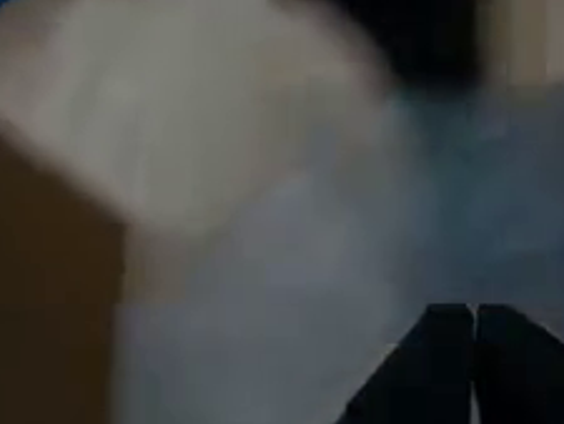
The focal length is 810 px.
Tell me which of point x=384, y=171 and point x=475, y=367 sits nearer to the lens. Return JSON. -> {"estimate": "point x=475, y=367"}
How far is point x=13, y=407 to point x=224, y=407 in centimetres? Return JSON. -> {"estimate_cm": 7.9}
Determine whether point x=224, y=407 is positioned at a distance of less than 20 cm from the camera. Return JSON. -> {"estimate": false}
